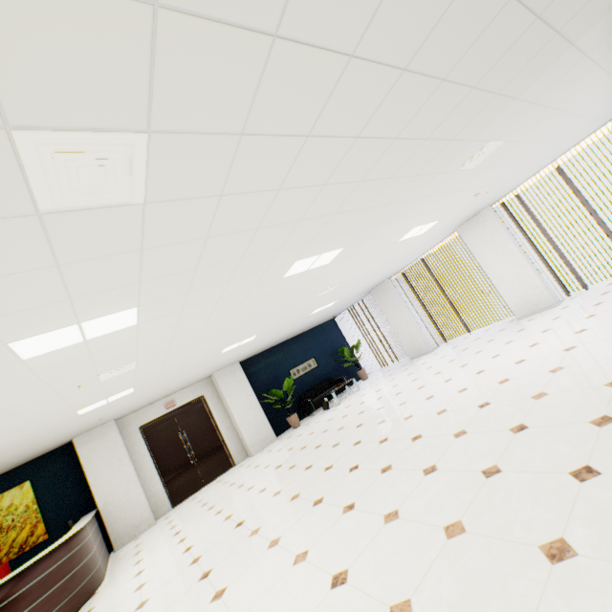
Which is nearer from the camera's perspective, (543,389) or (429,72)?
(429,72)

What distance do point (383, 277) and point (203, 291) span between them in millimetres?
7971

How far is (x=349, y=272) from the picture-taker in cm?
667

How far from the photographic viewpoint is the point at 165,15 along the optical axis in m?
1.08

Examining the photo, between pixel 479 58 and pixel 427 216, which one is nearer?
pixel 479 58

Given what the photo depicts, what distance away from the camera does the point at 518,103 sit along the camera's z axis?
3.23 meters

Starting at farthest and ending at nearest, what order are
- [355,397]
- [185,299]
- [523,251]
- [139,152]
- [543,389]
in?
[355,397] → [523,251] → [543,389] → [185,299] → [139,152]

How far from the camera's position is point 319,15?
1.35 metres

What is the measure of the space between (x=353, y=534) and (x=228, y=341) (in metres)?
4.63

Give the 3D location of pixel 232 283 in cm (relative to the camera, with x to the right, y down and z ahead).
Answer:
(-90, -28, 376)

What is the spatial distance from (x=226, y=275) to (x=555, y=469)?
3.50m

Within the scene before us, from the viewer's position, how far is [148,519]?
812cm

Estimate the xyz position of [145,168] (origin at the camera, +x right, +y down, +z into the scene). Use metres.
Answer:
(-0.84, -0.72, 1.61)

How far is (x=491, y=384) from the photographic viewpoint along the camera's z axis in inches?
194

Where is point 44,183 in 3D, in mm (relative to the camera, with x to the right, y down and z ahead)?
(-1198, -563, 1401)

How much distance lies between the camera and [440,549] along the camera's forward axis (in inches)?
92.2

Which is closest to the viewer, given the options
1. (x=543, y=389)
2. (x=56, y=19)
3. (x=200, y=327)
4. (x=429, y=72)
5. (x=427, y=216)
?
(x=56, y=19)

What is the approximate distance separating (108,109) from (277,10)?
801 mm

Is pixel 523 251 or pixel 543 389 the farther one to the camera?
pixel 523 251

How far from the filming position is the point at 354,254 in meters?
5.51

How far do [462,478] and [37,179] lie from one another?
3.93 m

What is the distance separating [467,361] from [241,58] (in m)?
7.32

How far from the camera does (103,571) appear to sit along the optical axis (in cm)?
618
